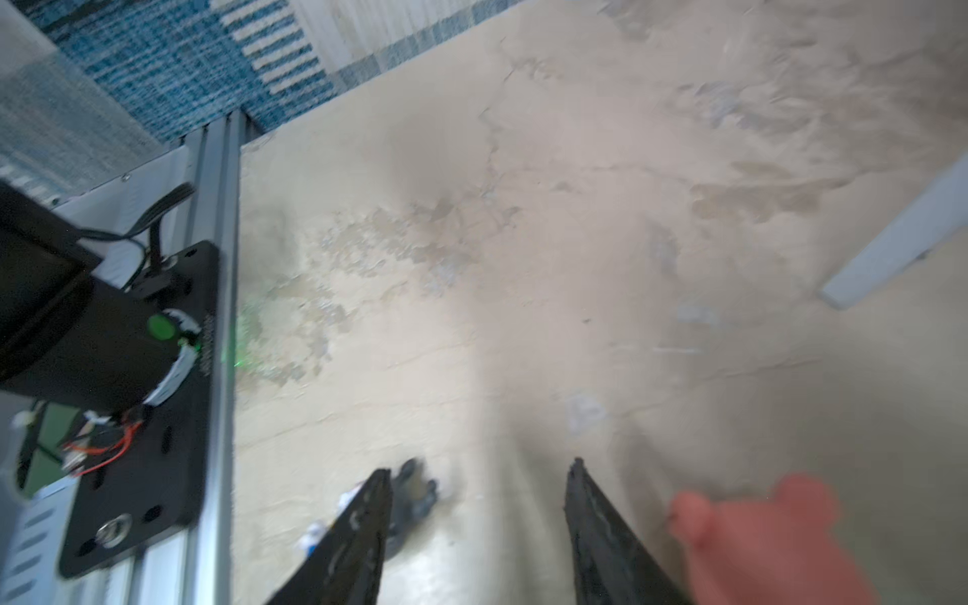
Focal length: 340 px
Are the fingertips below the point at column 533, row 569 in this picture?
no
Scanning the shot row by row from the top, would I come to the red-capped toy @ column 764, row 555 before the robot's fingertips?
no
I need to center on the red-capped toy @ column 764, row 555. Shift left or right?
right
